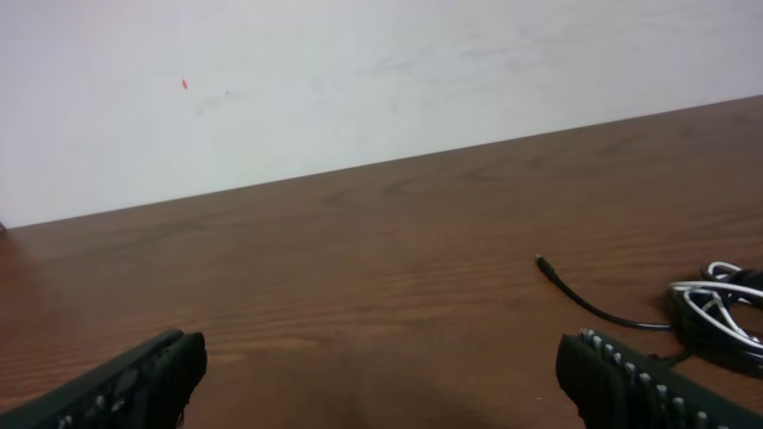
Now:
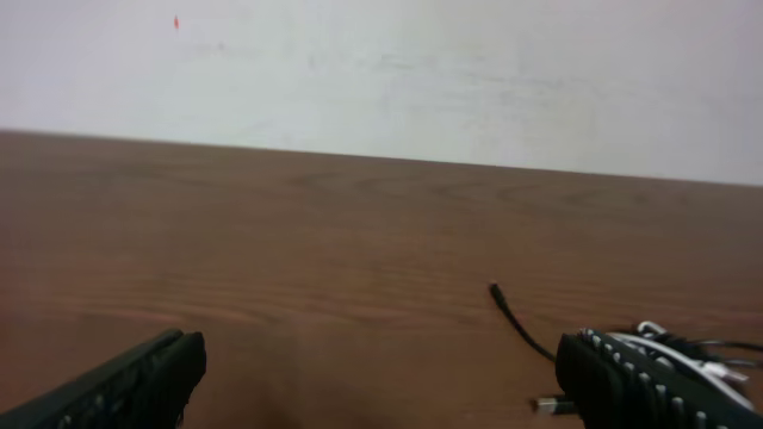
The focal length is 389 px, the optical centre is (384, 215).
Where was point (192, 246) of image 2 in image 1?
[241, 285]
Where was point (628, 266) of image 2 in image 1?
[686, 207]
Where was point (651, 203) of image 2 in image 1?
[700, 134]
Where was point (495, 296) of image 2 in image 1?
[543, 270]
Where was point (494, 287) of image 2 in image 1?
[540, 261]
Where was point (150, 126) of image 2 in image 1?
[185, 184]
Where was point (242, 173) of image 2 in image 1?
[275, 206]
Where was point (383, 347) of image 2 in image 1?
[438, 344]
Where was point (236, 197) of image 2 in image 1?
[273, 230]
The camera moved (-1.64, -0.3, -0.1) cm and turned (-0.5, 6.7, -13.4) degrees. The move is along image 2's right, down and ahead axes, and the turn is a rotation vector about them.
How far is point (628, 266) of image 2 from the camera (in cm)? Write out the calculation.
Same point in image 1: (686, 207)
Lens distortion: small
Corrected for the turn = (686, 207) rotated by (0.5, -6.7, 13.4) degrees = (614, 264)
Parallax in x = 614 - 628 = -14 px
Pixels from centre = 614 - 384 = 230 px
Depth = (focal length × move right - pixels from centre × move ahead) / parallax = (389 × (-1.64) - 230 × (-0.1)) / (-14) = (-637.96 - (-23)) / (-14) = -614.96 / (-14) = 43.9 cm
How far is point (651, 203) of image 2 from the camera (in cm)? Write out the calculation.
Same point in image 1: (700, 134)
Lens distortion: small
Corrected for the turn = (700, 134) rotated by (0.5, -6.7, 13.4) degrees = (641, 202)
Parallax in x = 641 - 651 = -10 px
Pixels from centre = 641 - 384 = 257 px
Depth = (focal length × move right - pixels from centre × move ahead) / parallax = (389 × (-1.64) - 257 × (-0.1)) / (-10) = (-637.96 - (-25.7)) / (-10) = -612.26 / (-10) = 61.2 cm
